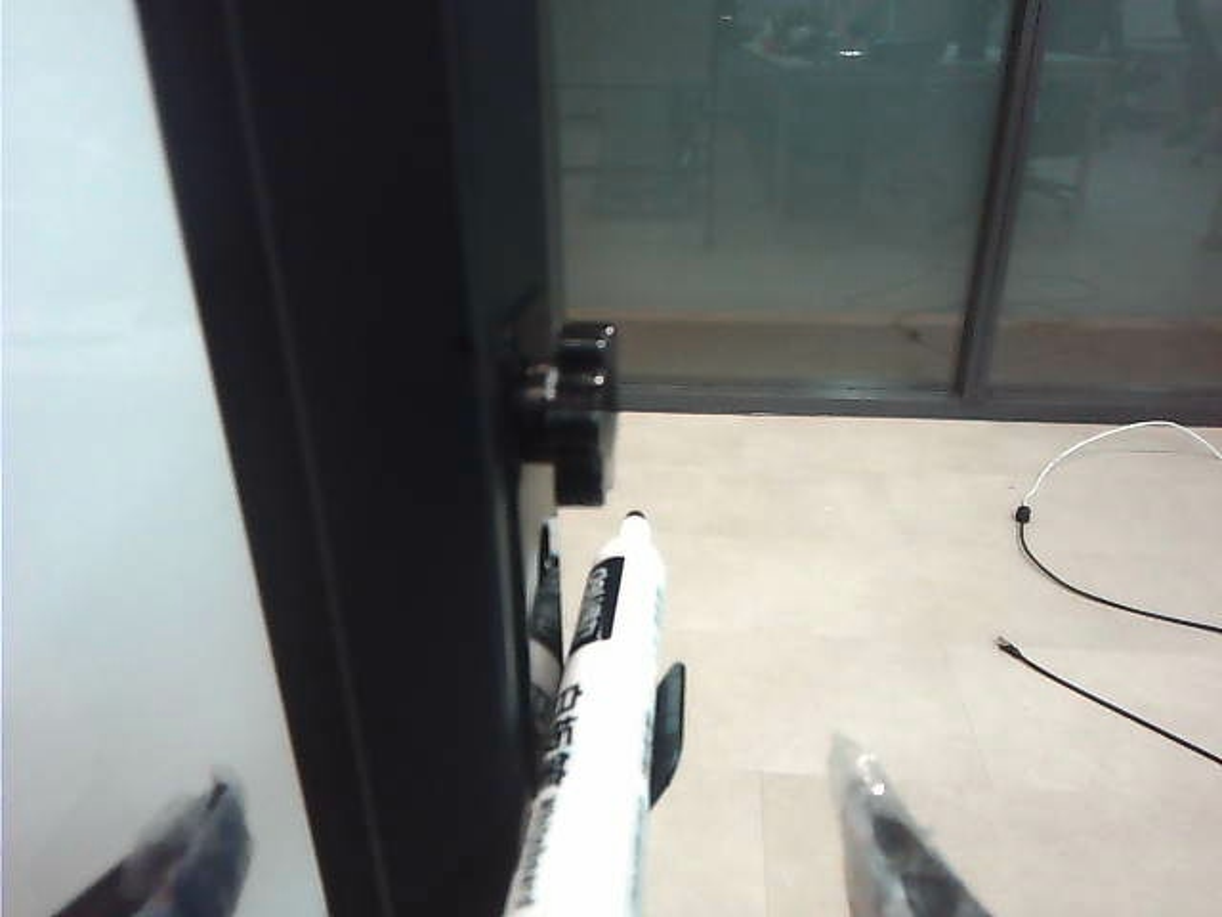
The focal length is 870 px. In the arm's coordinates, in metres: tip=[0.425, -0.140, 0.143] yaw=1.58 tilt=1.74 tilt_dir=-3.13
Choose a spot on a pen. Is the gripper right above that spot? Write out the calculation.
Pen: pixel (592, 734)
Going straight down, the gripper lands at: (543, 858)
Offset right in the image ~ 0.005 m
Offset up in the image ~ 0.020 m
Image right, in the arm's axes = (cos(yaw), sin(yaw)) = (cos(1.58), sin(1.58)) = (-0.009, 1.000)
Image up, in the arm's axes = (-sin(yaw), cos(yaw)) = (-1.000, -0.009)
Move = offset right * image right + offset up * image up = 0.005 * (-0.009, 1.000) + 0.020 * (-1.000, -0.009) = (-0.020, 0.005) m
Goal = tip + move = (0.425, -0.140) + (-0.020, 0.005) = (0.405, -0.135) m
Length of the move = sqrt((-0.020)**2 + 0.005**2) = 0.021 m
Lined up (within 0.02 m)? 0.021 >= 0.02, so no
